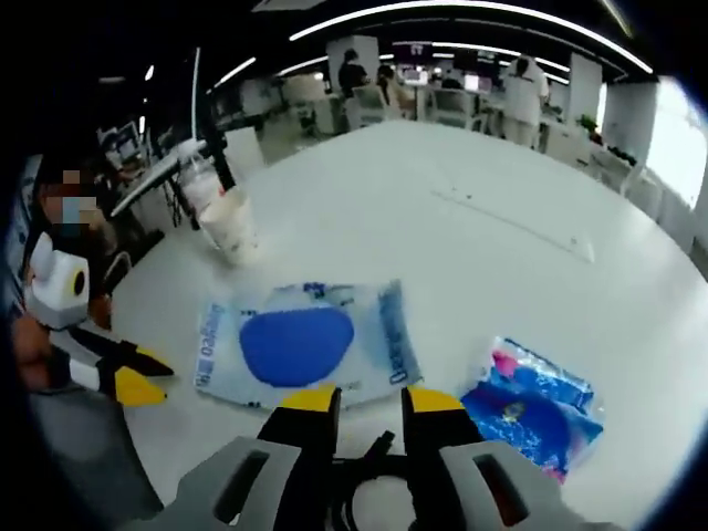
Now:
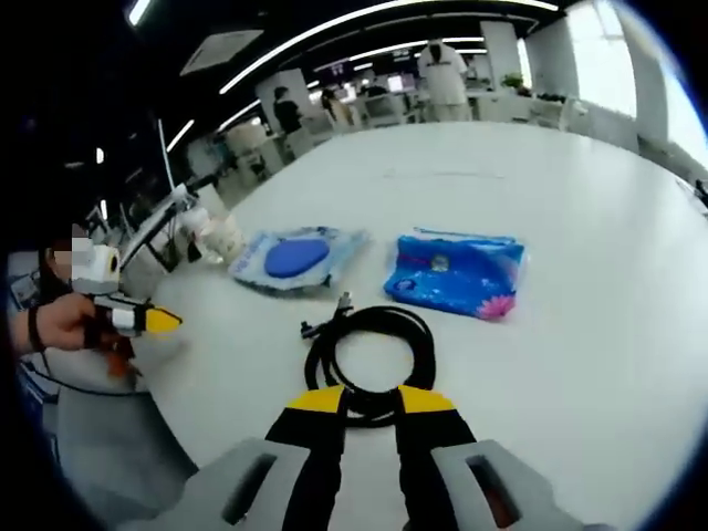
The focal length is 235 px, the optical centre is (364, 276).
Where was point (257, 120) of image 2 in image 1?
[320, 75]
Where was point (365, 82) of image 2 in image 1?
[438, 71]
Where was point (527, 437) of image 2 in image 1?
out of view
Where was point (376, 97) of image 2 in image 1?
[448, 90]
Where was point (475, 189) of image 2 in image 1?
[565, 278]
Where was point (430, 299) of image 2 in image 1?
hidden
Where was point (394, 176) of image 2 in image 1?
[473, 209]
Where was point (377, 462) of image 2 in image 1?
out of view
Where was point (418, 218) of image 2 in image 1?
[501, 305]
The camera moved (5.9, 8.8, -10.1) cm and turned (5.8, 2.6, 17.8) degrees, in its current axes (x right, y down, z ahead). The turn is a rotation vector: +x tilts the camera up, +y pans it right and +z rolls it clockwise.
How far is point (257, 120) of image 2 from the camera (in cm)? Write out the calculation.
In image 1: (320, 75)
Lens distortion: too large to triangulate
Depth ≈ 345.1 cm
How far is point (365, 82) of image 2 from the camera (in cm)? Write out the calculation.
In image 1: (438, 71)
Lens distortion: too large to triangulate
Depth ≈ 243.5 cm
